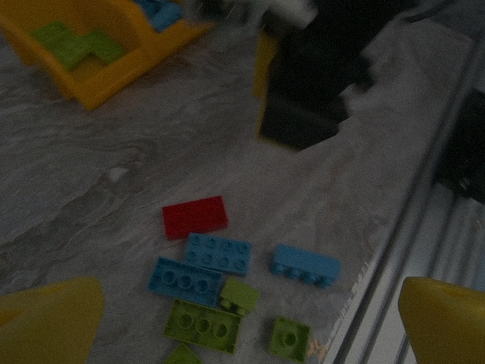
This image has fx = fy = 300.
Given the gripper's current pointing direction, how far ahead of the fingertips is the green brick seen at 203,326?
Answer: 0.111 m.
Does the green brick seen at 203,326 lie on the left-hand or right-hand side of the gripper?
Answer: Left.
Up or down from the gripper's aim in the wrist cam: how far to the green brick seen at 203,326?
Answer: 0.155 m down.
